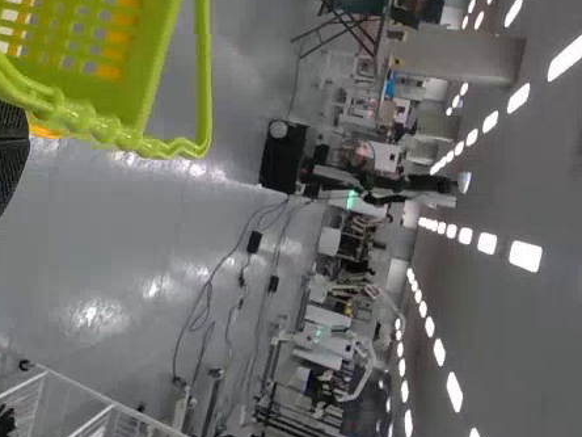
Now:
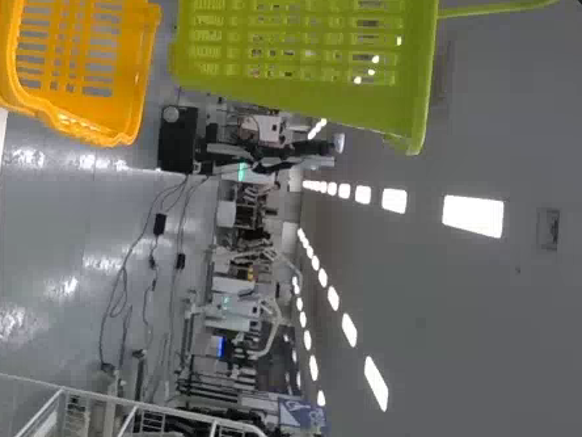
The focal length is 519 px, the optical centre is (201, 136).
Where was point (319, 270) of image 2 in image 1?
[426, 318]
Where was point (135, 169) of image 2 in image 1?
[233, 182]
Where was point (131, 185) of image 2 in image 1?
[227, 198]
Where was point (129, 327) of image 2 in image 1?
[208, 343]
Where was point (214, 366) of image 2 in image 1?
[296, 400]
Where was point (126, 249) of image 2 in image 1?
[215, 263]
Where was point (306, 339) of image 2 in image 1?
[403, 389]
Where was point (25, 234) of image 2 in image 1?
[107, 232]
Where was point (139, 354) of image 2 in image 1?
[216, 374]
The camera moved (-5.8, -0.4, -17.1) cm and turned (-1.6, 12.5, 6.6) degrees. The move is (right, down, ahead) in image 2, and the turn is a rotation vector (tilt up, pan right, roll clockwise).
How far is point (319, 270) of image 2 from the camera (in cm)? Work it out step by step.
In image 1: (426, 318)
Lens distortion: small
With the camera's turn undone = (426, 318) rotated by (1.6, -12.5, -6.6) degrees = (317, 271)
Disparity in x = 317 - 319 = -2 px, too small to triangulate
Estimated depth ≈ 889.4 cm
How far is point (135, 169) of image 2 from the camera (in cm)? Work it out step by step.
In image 1: (233, 182)
Lens distortion: small
With the camera's turn undone = (233, 182) rotated by (1.6, -12.5, -6.6) degrees = (124, 170)
Disparity in x = 124 - 135 = -11 px
Pixels from centre = 124 - 201 = -77 px
Depth = (focal length · move right - pixels from centre · move ahead) / disparity = (519 · (-5.8) - (-77) · (-17.1)) / (-11) = (-3010.2 - 1316.7) / (-11) = -4326.9 / (-11) = 393.4 cm
